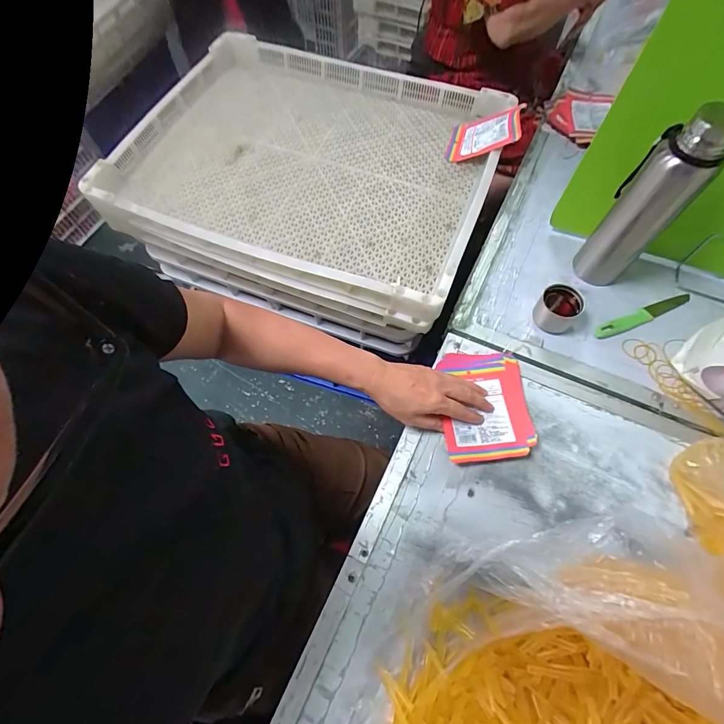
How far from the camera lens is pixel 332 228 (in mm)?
662

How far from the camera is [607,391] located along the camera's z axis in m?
0.565

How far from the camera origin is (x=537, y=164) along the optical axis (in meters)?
0.743

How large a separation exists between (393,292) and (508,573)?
0.390 m

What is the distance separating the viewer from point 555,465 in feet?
1.711

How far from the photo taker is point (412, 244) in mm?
655

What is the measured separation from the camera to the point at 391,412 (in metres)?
0.500

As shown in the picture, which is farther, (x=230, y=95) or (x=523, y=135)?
(x=523, y=135)

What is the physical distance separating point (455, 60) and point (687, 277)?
2.239ft

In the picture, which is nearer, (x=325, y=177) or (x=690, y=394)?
(x=690, y=394)

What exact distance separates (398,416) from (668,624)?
332 mm

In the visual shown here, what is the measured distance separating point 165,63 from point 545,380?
1.607m

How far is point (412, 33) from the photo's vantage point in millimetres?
1093

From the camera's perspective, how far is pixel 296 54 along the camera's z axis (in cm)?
80.4

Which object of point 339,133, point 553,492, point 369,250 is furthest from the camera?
point 339,133

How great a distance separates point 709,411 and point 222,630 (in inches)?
26.37

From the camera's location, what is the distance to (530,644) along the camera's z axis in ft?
1.294

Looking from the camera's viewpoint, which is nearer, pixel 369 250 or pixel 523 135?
pixel 369 250

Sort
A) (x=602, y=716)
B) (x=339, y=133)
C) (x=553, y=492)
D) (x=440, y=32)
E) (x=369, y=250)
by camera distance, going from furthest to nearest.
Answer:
(x=440, y=32) > (x=339, y=133) > (x=369, y=250) > (x=553, y=492) > (x=602, y=716)

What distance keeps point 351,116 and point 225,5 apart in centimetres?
86.7

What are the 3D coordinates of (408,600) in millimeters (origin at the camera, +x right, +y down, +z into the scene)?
(55, 280, 447)

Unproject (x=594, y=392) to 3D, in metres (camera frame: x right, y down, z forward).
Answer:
(0.345, 0.046, 0.566)

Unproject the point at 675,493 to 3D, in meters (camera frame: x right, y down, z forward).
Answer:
(0.410, 0.173, 0.500)
